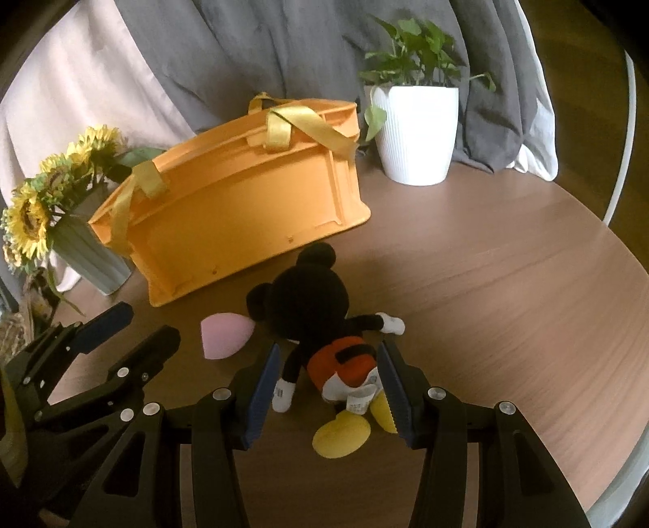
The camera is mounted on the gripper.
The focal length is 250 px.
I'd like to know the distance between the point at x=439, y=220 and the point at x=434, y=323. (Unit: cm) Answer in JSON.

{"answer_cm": 14.7}

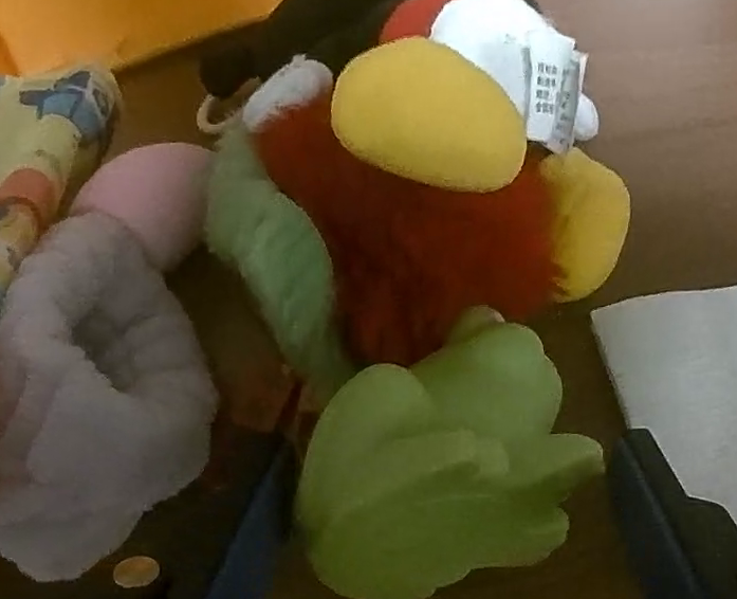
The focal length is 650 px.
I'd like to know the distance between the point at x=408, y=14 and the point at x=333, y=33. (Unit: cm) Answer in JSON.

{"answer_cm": 3.3}

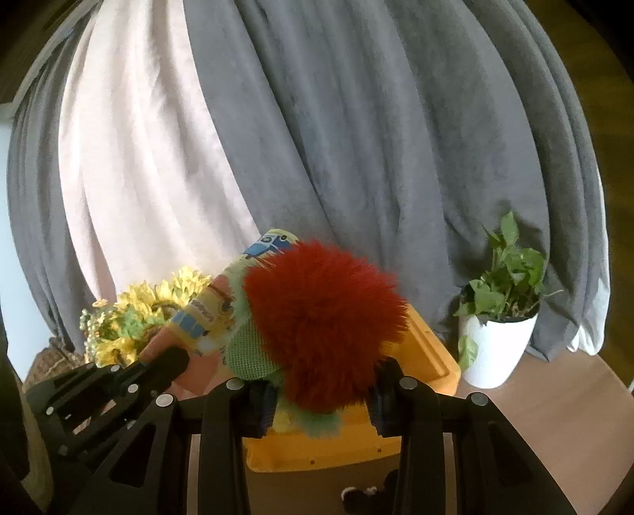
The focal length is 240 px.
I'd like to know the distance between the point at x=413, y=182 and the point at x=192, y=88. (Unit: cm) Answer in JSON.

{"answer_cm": 44.7}

